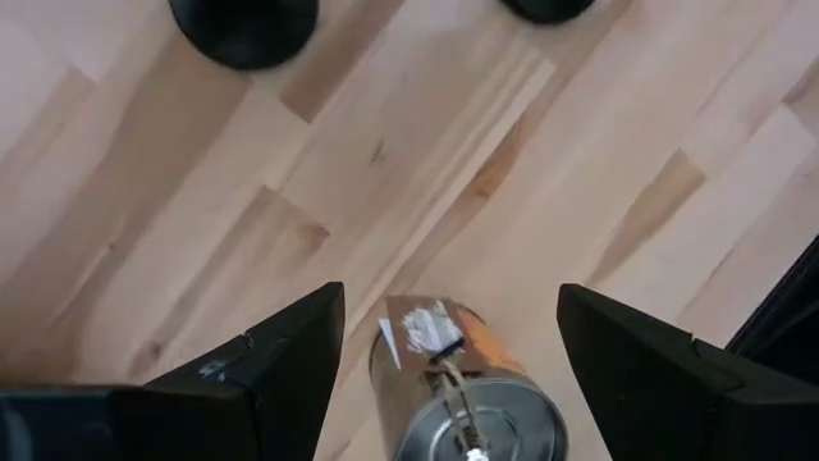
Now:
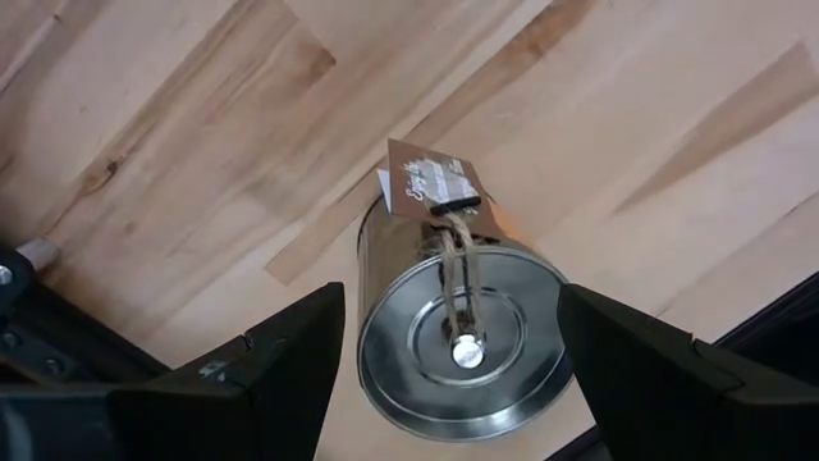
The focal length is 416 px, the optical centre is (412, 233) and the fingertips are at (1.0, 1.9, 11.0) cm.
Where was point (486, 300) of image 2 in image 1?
[484, 417]
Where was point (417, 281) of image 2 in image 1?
[429, 416]
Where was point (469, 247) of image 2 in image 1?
[462, 384]
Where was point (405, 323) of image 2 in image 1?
[425, 447]
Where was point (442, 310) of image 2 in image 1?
[451, 431]
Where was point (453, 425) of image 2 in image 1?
out of view
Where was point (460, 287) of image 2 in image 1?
[462, 411]
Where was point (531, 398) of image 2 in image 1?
out of view
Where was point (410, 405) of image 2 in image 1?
out of view
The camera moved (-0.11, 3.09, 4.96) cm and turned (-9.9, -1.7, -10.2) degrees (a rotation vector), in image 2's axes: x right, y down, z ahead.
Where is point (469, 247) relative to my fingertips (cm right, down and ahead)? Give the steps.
In image 1: (462, 384)
Lens distortion: small
Without the rotation = (462, 384) rotated by (9.9, 1.7, 10.2) degrees = (452, 315)
Parallax in y = 315 - 247 = 68 px
Pixels from centre = 315 - 233 = 82 px
Depth = (focal length * move down - pixels from centre * move ahead) / parallax = (416 * 3.09 - 82 * 4.96) / 68 = (1285.44 - 406.72) / 68 = 878.72 / 68 = 12.9 cm
Right of the camera = (x - centre x) * depth / focal length = (469 - 412) * 12.9 / 416 = 1.8 cm
Down from the camera = (y - centre y) * depth / focal length = (247 - 233) * 12.9 / 416 = 0.4 cm
From the fingertips = (right, down, depth) - fingertips = (1.8, 0.4, 12.9) - (1.0, 1.9, 11.0) = (0.8, -1.5, 1.9) cm
Would the fingertips close on that exact spot? no
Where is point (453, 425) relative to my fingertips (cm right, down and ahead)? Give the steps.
In image 1: out of view, so can't triangulate
Depth by eye ≈ 15.4 cm
Right of the camera = (x - centre x) * depth / focal length = (453 - 412) * 15.4 / 416 = 1.5 cm
Down from the camera = (y - centre y) * depth / focal length = (425 - 233) * 15.4 / 416 = 7.1 cm
From the fingertips = (right, down, depth) - fingertips = (1.5, 7.1, 15.4) - (1.0, 1.9, 11.0) = (0.5, 5.2, 4.4) cm
Would the fingertips close on that exact spot? no
